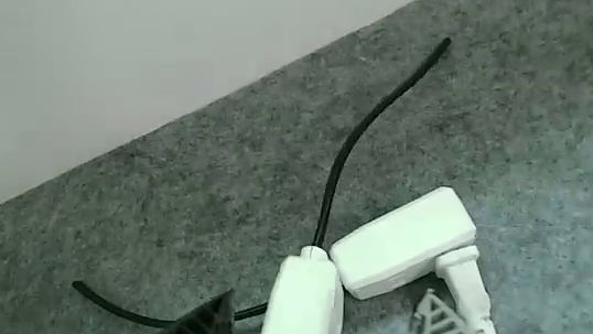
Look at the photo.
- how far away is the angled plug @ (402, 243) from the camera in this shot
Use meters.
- 0.181 meters
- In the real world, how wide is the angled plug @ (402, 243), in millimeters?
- 27 millimeters
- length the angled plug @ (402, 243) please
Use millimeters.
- 50 millimeters
